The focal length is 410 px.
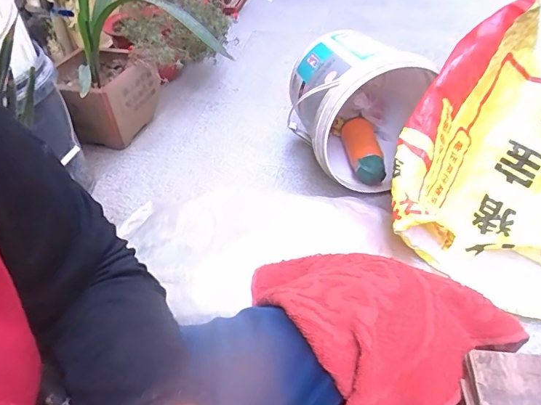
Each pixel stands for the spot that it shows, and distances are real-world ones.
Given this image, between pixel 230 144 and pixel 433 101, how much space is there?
1.946ft

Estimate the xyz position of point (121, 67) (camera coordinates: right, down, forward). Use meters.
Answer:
(-0.435, -0.396, 1.193)

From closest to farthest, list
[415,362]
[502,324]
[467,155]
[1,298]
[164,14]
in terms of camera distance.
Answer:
[1,298], [415,362], [502,324], [467,155], [164,14]

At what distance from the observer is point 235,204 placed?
0.682 meters

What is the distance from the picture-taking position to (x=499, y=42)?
0.849 m

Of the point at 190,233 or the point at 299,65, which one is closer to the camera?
the point at 190,233

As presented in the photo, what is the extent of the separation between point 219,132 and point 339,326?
0.988m

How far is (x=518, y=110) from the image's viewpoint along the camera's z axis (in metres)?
0.902

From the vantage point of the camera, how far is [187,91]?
1376 millimetres

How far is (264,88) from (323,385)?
1.235 m

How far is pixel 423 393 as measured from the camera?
33.9 centimetres

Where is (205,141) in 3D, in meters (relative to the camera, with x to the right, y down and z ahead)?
(-0.191, -0.179, 1.205)

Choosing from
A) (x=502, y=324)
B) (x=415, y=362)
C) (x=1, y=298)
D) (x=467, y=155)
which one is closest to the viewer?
(x=1, y=298)

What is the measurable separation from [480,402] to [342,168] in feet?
2.384

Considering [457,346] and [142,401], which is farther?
[457,346]

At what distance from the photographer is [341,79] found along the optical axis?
2.683ft

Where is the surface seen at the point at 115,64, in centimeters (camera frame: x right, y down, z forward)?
(-45.9, -40.9, 121.2)

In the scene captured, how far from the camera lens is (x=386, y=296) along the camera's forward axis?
0.340 meters

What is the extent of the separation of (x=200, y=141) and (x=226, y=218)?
1.992 ft

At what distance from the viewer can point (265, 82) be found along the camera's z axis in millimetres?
1488

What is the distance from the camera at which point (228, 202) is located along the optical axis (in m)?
0.687

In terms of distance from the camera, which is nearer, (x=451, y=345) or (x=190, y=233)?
(x=451, y=345)

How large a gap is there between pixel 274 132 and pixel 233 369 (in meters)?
0.930
